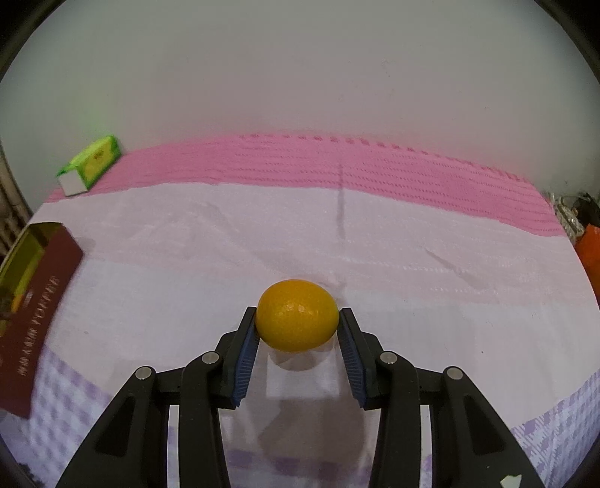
the depth at the yellow-orange fruit near x=297, y=319, in millimetres? Tell me briefly. Looks like 99 millimetres.
Along the viewing direction, how far away is the point at x=304, y=204, in millimetres? Tell me briefly. It's about 228 millimetres away.
Which lies at the greater depth: the point at x=212, y=216 or the point at x=180, y=385? Tell me briefly. The point at x=212, y=216, by depth.
